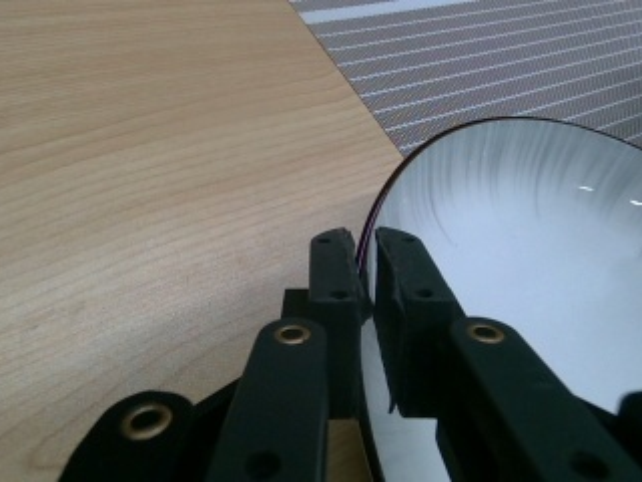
Let me know the depth of the plate near (x=556, y=262). -> roughly 17.5 cm
What's the camera's distance to the spot at pixel (x=63, y=430)? -> roughly 12.9 cm
Can you tell me which is farther away, the spot at pixel (x=340, y=458) or the spot at pixel (x=159, y=189)? -> the spot at pixel (x=159, y=189)
Find the depth of the spot at pixel (x=29, y=199). -> roughly 16.5 cm
How far away does the spot at pixel (x=416, y=109) sit from the point where this was shot? -> roughly 23.2 cm
Let me know the depth of the spot at pixel (x=456, y=19). -> roughly 28.5 cm
please estimate depth for the spot at pixel (x=129, y=422) -> roughly 5.8 cm
